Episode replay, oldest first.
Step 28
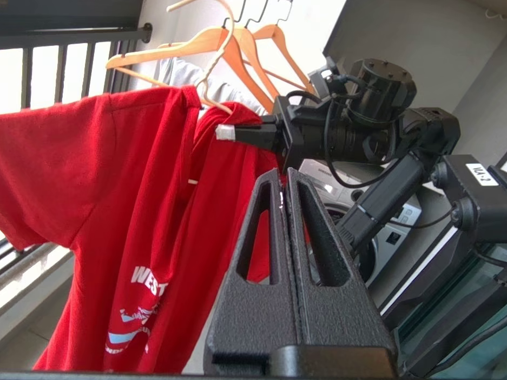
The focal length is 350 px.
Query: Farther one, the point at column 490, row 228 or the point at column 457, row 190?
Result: The point at column 457, row 190
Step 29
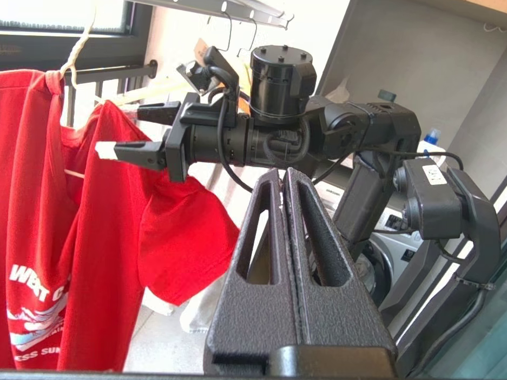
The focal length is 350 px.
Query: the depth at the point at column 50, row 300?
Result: 42.8cm
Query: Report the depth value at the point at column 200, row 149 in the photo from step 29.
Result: 37.0cm
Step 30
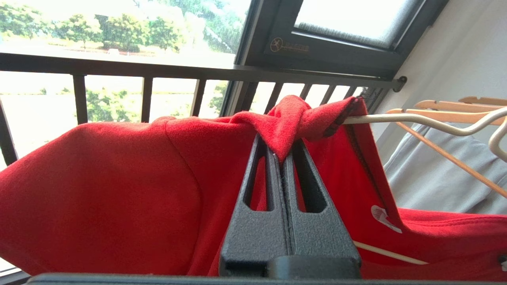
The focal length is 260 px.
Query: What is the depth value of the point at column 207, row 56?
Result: 59.8cm
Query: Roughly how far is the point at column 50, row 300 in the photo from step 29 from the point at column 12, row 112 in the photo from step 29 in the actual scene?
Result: 22.5cm
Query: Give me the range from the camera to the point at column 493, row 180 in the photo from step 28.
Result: 22.0cm
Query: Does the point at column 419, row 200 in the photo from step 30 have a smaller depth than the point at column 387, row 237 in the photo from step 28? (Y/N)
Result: Y
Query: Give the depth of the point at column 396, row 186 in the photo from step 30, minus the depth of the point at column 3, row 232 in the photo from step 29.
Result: 32.1cm
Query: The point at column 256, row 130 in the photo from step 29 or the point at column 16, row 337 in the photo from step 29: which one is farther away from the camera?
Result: The point at column 16, row 337 in the photo from step 29
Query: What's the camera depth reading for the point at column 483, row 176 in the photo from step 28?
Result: 22.5cm
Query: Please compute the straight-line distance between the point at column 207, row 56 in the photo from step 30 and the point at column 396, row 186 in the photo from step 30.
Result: 61.6cm
